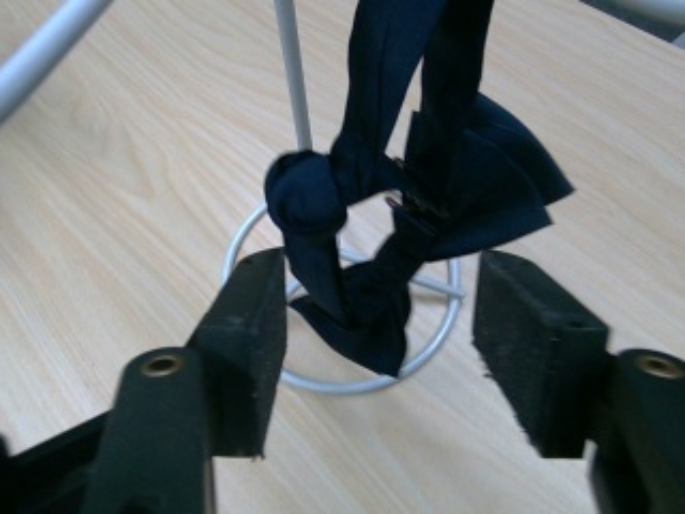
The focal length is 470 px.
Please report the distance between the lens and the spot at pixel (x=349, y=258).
About 27.0cm.
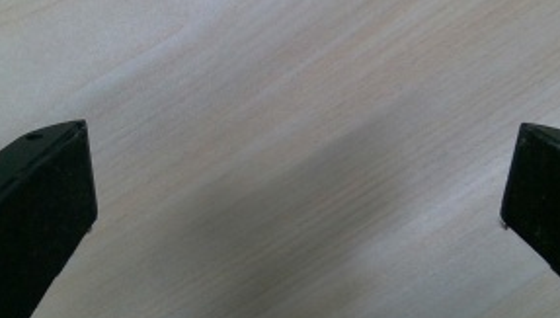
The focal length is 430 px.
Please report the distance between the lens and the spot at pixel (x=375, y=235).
About 13.2cm.
